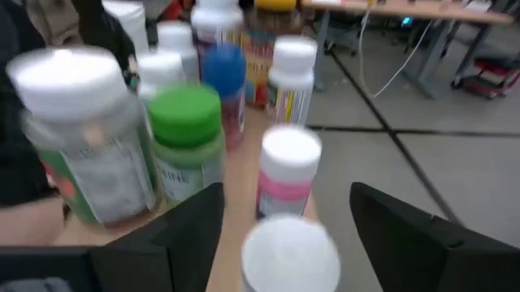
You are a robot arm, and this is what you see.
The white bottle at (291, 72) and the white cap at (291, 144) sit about 11.8 centimeters from each other.
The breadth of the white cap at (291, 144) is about 3.4 centimeters.
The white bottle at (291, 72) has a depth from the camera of 25.4 centimeters.
